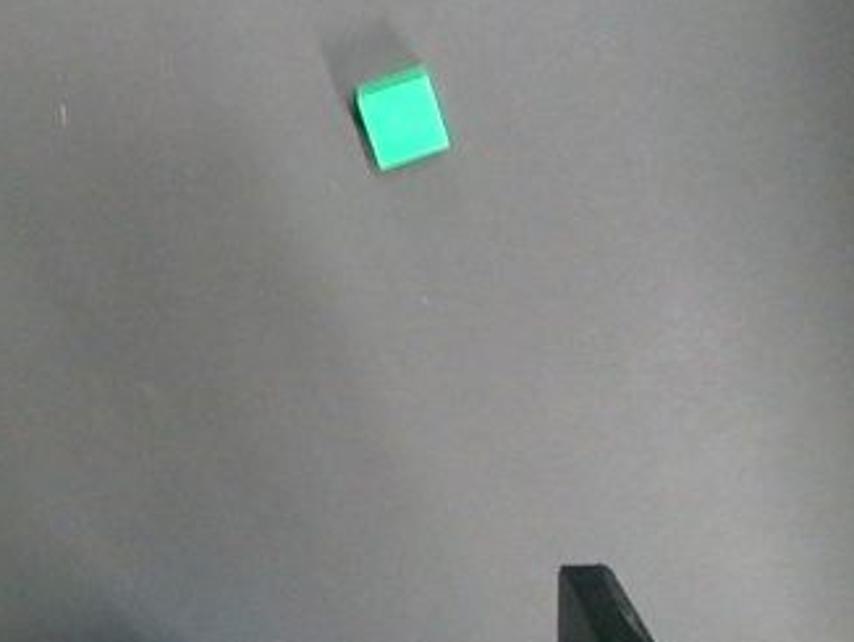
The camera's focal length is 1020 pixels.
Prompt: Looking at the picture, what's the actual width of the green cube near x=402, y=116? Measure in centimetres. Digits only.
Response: 3.8

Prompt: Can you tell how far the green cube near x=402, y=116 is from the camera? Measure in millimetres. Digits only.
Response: 496

